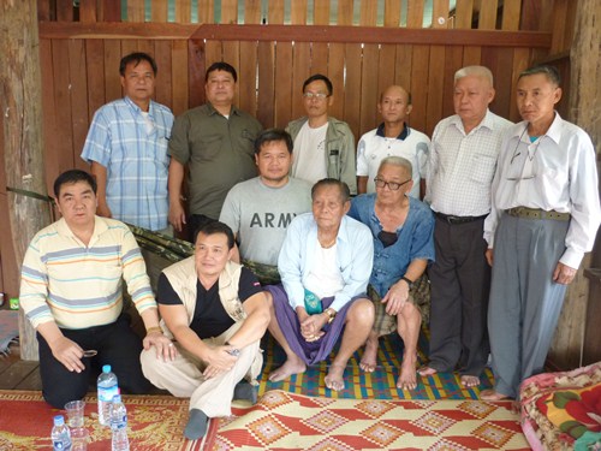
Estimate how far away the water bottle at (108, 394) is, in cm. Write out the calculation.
Opposite edges: (108, 364), (108, 426)
Physical span ≈ 27.2 cm
Span in pixels = 426 − 364 = 62 px
Focal length ≈ 570 px
Distance from the camera = focal length × physical span ÷ span in pixels = 570 × 27.2 ÷ 62 = 250.1 cm
